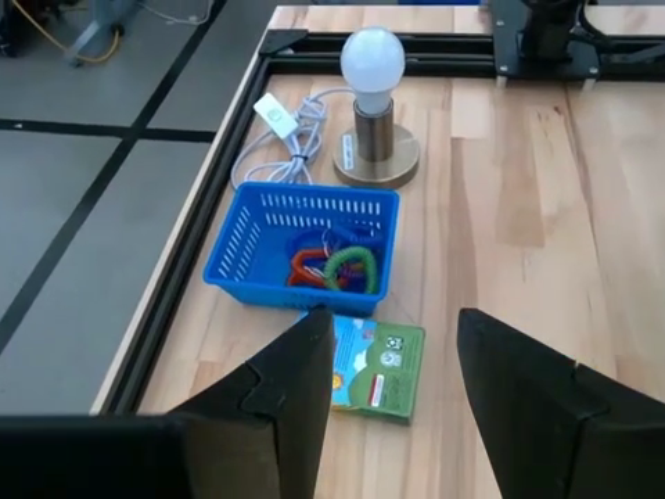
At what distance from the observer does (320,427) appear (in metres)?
0.09

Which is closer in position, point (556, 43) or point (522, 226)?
point (522, 226)

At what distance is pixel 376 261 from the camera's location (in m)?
0.42

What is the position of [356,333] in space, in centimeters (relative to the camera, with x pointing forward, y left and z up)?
(36.2, -2.0, -6.8)

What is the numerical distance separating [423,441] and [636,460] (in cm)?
31.5

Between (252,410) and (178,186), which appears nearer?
(252,410)

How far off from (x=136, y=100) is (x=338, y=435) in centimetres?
207.6

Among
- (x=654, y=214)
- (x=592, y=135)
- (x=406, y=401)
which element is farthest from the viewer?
(x=592, y=135)

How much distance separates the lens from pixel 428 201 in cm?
46.8

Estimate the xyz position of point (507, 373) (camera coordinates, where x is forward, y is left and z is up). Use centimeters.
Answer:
(7.6, -3.1, -2.2)

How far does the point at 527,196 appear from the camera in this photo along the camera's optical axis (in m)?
0.46

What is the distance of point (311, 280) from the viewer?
39.5 cm

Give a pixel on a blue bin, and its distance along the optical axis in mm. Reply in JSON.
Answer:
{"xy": [306, 250], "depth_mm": 411}

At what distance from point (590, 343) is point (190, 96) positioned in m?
2.01

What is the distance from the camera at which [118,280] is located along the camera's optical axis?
58.30 inches

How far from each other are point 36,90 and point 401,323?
8.002 feet

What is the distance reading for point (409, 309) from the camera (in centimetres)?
39.9

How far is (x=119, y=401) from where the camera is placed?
36.6 cm
